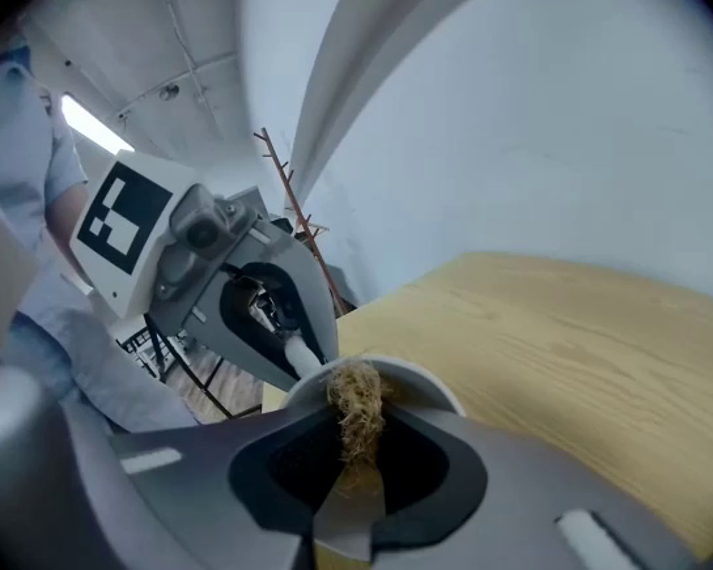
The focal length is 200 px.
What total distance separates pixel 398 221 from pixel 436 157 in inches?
12.92

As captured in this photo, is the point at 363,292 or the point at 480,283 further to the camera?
the point at 363,292

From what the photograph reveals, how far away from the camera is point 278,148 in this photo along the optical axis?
4.366ft

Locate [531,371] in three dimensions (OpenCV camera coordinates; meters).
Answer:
(0.178, 0.085, 0.147)

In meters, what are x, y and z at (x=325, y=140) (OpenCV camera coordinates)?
(-0.177, -0.810, 0.976)

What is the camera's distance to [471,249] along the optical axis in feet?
1.723

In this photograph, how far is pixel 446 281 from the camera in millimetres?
406

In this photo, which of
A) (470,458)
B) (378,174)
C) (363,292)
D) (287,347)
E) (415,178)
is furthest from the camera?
(363,292)

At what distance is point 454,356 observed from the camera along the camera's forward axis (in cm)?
21.6

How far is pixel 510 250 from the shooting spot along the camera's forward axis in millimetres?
413

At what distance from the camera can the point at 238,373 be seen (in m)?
1.893

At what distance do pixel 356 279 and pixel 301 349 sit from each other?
5.285 feet

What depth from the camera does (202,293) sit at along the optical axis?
0.111 meters

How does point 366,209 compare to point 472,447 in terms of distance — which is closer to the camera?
point 472,447

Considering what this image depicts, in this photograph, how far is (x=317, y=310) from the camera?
122mm

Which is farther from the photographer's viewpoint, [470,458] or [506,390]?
[506,390]

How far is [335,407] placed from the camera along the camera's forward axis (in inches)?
3.33

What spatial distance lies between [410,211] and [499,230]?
0.344 m

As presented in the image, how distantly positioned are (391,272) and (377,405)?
1010mm

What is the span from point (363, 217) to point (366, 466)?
1.088m

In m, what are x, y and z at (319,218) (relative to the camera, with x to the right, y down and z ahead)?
(-0.352, -0.638, 1.849)

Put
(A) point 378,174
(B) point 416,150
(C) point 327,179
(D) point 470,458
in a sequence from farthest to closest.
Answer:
(C) point 327,179, (A) point 378,174, (B) point 416,150, (D) point 470,458

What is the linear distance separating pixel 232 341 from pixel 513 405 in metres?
0.233
